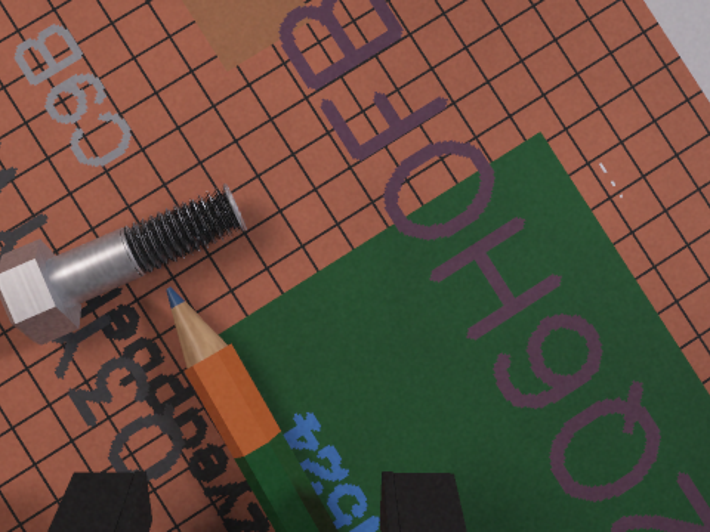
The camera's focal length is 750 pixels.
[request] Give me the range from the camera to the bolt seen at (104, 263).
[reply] About 13.1 centimeters.
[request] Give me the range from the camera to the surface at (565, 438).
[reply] About 14.9 centimeters.
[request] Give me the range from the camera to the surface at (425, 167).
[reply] About 14.9 centimeters.
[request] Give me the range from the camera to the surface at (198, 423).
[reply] About 14.4 centimeters.
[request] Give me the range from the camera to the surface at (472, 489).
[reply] About 14.7 centimeters.
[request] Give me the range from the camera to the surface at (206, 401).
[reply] About 13.7 centimeters.
